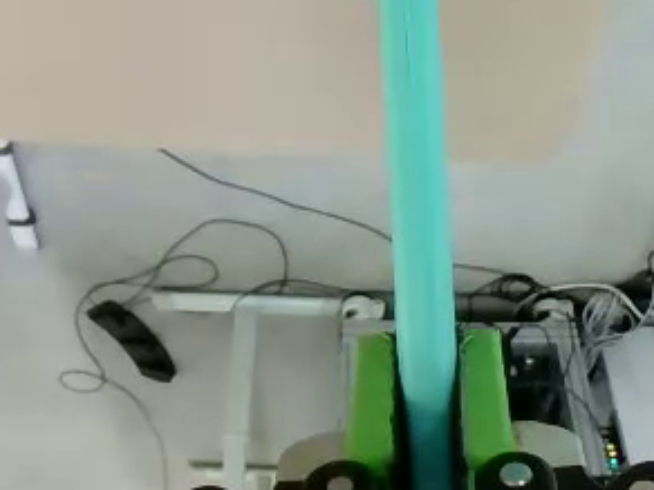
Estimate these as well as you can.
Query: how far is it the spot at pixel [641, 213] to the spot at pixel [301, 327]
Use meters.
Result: 0.922 meters
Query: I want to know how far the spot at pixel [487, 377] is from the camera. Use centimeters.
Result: 13.0 centimeters
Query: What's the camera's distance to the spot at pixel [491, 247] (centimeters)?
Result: 191.3 centimeters
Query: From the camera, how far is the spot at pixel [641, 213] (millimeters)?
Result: 1820 millimeters
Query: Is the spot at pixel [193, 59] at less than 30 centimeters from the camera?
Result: no
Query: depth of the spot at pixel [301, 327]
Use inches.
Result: 85.1 inches
